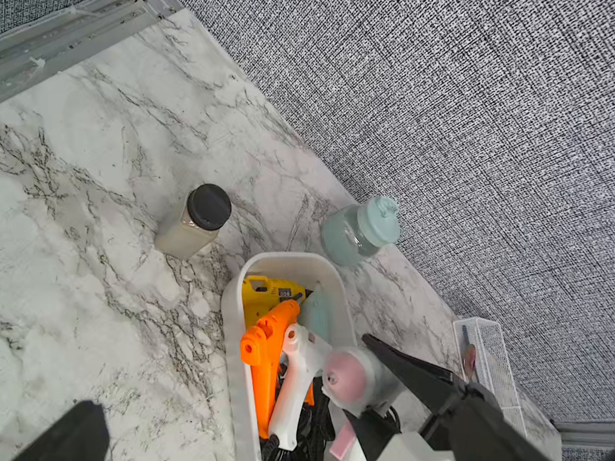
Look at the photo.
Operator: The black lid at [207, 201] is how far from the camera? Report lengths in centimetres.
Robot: 36.6 cm
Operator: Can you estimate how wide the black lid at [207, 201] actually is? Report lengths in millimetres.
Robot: 41 mm
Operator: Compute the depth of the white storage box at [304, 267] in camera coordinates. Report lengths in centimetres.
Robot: 48.6 cm
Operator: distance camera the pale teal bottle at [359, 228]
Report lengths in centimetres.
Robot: 52.6 cm
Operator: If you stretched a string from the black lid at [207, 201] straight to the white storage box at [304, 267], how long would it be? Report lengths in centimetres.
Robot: 17.8 cm
